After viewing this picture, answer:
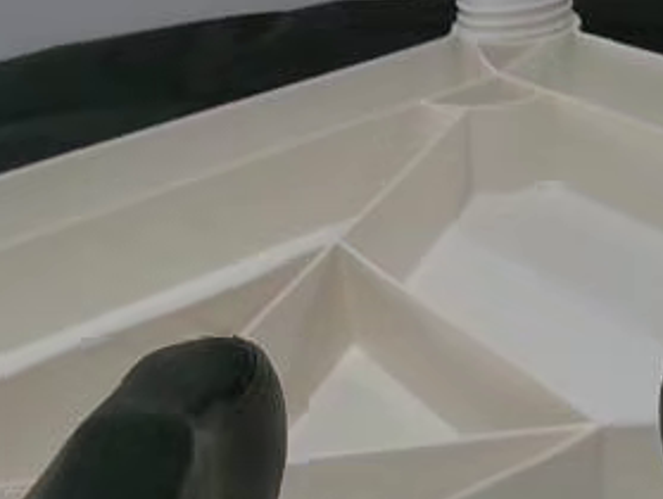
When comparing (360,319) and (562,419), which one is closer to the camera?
(562,419)

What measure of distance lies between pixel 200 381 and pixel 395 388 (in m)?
0.154

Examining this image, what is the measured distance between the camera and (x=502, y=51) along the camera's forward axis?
0.370 meters

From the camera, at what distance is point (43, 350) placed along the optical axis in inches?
10.96

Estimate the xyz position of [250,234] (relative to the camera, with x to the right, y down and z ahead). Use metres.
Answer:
(-0.025, -0.005, 0.304)

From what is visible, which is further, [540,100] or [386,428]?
[540,100]

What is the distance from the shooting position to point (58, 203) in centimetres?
31.0

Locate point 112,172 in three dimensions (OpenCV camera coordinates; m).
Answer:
(-0.070, -0.025, 0.318)

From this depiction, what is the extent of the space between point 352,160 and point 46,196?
97mm

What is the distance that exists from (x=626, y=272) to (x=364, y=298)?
80 mm

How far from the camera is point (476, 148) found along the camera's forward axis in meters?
0.324

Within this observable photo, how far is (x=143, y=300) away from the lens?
0.958 feet

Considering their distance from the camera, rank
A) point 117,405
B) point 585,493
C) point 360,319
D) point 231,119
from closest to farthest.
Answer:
point 117,405 → point 585,493 → point 360,319 → point 231,119

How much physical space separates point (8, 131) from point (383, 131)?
0.221 m

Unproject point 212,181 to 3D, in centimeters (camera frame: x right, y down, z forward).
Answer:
(-3.6, -2.1, 30.2)

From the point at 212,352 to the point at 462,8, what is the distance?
1.014 feet

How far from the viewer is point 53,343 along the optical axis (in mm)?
280

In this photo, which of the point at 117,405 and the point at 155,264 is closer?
the point at 117,405

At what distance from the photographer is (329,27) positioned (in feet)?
1.721

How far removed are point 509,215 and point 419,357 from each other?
10.0cm

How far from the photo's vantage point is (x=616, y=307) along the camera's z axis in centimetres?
25.7

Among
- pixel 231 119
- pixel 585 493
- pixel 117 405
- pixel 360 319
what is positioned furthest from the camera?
pixel 231 119

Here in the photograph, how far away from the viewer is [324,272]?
9.87 inches
